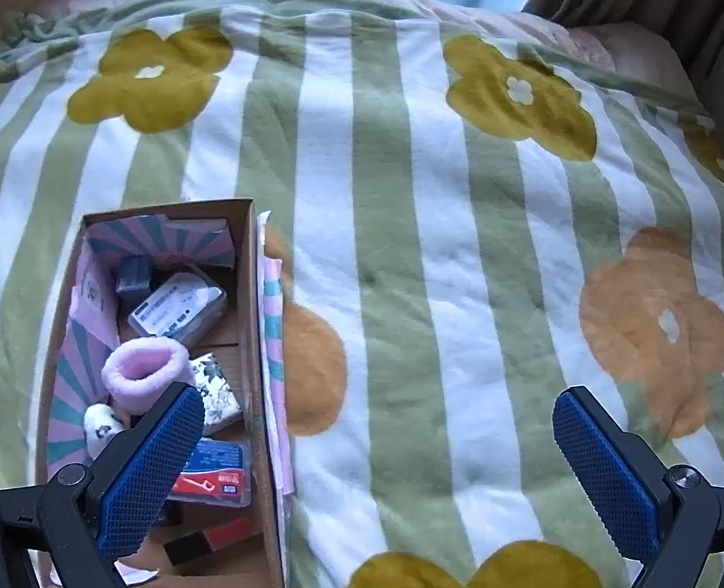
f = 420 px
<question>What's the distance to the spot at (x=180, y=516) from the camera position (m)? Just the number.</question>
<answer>0.28</answer>
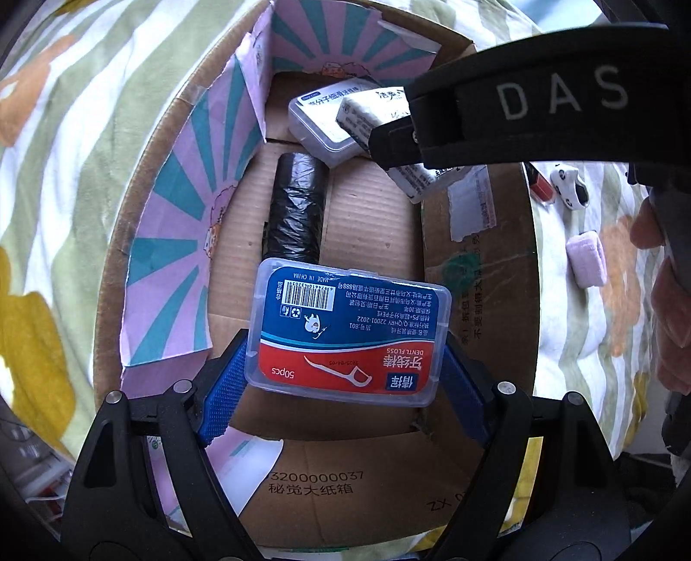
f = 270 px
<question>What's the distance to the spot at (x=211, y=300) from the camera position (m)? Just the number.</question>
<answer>0.14</answer>
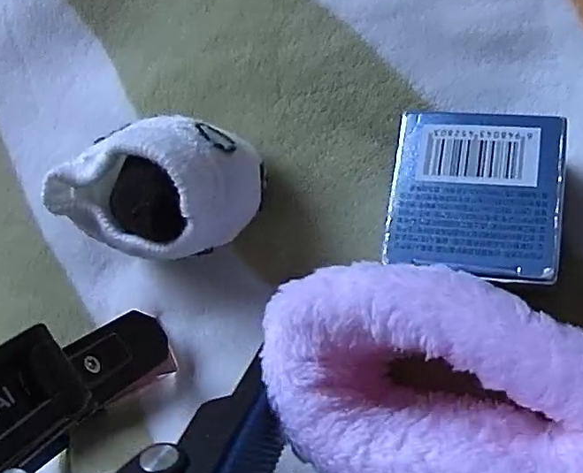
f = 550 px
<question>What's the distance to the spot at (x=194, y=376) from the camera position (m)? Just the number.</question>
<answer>0.15</answer>
